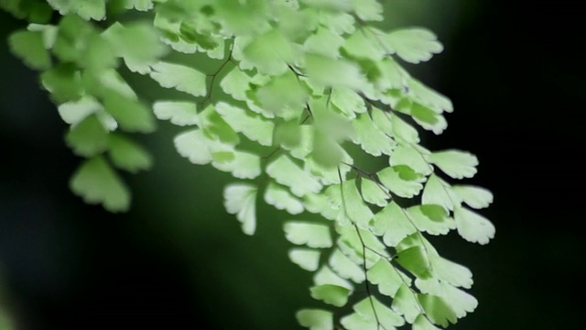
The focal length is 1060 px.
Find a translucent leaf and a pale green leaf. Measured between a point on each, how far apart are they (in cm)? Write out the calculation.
Translucent leaf: pixel (135, 45), depth ≈ 24.7 cm
Pale green leaf: pixel (333, 72), depth ≈ 25.8 cm
Offset across the image ≈ 4.7 cm
Depth offset = 25.8 - 24.7 = 1.1 cm
Total distance = √(offset across the image² + depth offset²) = √(4.7² + 1.1²) = 4.8 cm
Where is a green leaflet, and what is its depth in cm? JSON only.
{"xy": [101, 185], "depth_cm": 24.8}
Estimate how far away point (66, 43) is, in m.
0.250
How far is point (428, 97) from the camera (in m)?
0.302
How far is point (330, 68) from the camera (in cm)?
25.9
